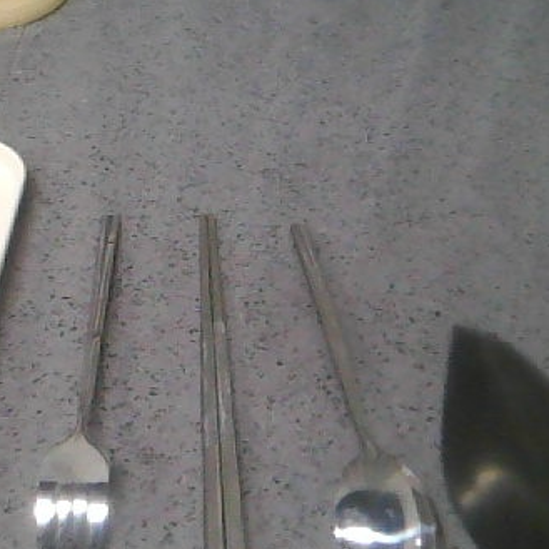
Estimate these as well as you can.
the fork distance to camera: 28.6 centimetres
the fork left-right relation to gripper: left
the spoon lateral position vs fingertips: 6.9 centimetres to the right
